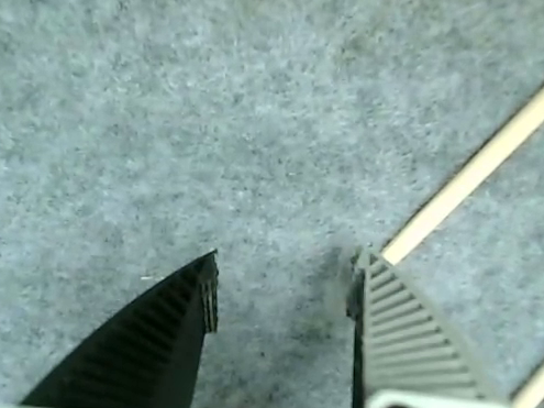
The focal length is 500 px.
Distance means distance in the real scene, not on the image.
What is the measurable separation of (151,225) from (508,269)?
97mm

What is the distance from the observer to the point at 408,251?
5.15 inches

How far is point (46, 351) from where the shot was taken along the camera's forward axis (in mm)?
143

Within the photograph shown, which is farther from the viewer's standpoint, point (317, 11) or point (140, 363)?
point (317, 11)

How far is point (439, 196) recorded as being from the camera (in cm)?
12.7

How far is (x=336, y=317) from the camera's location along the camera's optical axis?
14.2 centimetres

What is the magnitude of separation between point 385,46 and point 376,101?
0.01 m

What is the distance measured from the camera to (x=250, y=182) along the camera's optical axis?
0.405 feet

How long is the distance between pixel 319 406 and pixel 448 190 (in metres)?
0.08

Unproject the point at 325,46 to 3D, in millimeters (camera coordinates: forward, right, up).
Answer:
(113, 12, 36)

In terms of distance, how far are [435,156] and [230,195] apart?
2.04 inches

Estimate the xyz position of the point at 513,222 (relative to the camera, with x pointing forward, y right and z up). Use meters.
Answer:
(0.134, 0.063, -0.005)

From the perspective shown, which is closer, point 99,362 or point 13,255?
point 99,362

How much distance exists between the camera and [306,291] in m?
0.14

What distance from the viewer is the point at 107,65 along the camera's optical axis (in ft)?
0.37

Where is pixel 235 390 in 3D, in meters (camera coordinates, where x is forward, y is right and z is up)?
(0.151, -0.011, -0.056)

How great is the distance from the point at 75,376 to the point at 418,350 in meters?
0.06

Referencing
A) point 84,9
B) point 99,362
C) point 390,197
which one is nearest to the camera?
point 99,362

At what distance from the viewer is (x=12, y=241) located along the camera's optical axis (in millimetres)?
129

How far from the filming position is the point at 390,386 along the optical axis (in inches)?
3.24

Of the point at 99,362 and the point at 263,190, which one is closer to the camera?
the point at 99,362

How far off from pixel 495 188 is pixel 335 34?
0.06 meters

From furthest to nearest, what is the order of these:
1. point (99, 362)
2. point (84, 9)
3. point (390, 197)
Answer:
point (390, 197) > point (84, 9) > point (99, 362)
